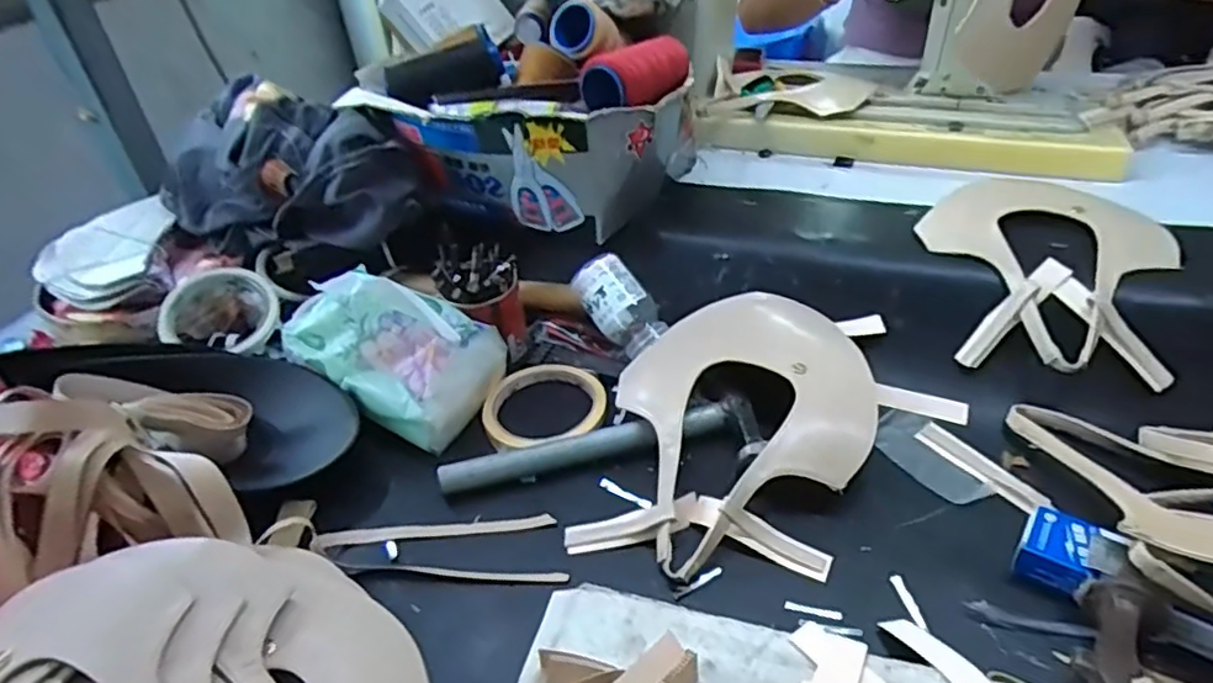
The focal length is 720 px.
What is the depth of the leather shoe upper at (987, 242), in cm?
55.1
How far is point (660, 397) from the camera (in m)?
0.479
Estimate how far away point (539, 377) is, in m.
0.547
